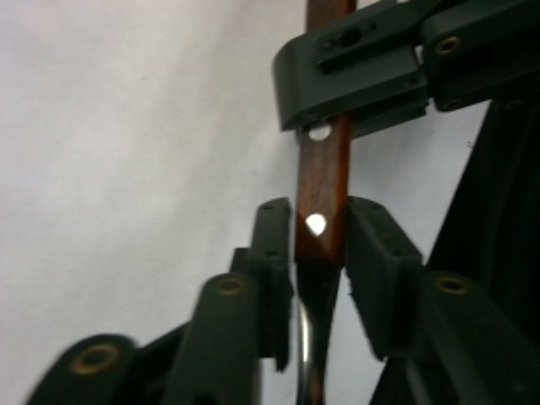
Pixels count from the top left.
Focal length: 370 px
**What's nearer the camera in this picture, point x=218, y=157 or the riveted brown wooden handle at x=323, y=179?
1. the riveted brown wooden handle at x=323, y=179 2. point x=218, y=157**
1

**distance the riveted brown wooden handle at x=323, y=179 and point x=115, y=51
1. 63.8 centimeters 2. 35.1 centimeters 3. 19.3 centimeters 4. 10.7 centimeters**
4

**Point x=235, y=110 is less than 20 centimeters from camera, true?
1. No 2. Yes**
2

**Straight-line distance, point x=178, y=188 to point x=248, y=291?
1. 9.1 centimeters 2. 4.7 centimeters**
1

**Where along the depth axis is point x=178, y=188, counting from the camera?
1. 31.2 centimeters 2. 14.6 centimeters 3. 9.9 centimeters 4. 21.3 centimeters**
2

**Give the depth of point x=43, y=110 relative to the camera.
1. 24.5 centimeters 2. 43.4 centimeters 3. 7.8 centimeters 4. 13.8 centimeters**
4

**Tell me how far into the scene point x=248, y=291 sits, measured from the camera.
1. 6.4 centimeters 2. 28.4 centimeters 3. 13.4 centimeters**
1

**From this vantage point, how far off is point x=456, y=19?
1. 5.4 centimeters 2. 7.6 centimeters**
2

